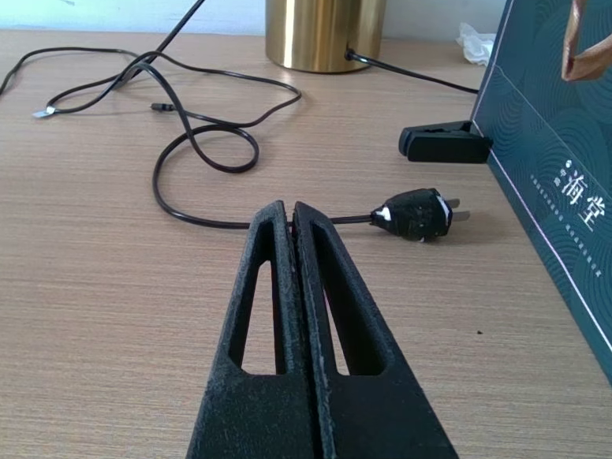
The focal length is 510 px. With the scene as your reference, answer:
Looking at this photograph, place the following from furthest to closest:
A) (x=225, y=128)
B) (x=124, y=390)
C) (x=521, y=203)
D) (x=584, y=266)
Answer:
(x=225, y=128) > (x=521, y=203) > (x=584, y=266) > (x=124, y=390)

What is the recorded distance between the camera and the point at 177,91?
1.515 ft

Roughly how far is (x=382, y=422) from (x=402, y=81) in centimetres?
47.1

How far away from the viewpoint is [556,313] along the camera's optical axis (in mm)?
285

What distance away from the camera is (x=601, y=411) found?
9.42 inches

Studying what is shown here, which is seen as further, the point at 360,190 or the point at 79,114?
the point at 79,114

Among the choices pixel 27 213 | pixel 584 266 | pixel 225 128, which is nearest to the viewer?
pixel 584 266

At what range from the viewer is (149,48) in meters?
0.535

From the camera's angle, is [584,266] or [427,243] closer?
[584,266]

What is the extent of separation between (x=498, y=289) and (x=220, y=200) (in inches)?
6.96

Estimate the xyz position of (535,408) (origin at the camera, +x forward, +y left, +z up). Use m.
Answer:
(0.237, -0.101, -0.080)

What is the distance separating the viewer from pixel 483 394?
240 millimetres

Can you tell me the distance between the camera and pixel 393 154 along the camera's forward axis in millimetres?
400

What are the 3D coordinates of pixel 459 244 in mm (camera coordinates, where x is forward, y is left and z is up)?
(324, -92, -9)

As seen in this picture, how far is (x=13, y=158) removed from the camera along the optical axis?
1.170ft

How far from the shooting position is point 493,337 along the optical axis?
26.8 centimetres

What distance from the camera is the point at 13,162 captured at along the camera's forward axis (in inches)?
13.90

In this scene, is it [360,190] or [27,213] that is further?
[360,190]

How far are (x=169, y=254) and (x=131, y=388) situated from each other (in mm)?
92

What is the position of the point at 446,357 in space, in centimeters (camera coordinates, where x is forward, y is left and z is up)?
(25.5, -6.7, -6.2)

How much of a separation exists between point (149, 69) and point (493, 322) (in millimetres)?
360

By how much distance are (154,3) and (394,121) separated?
31.7 centimetres

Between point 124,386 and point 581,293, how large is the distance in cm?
23.4
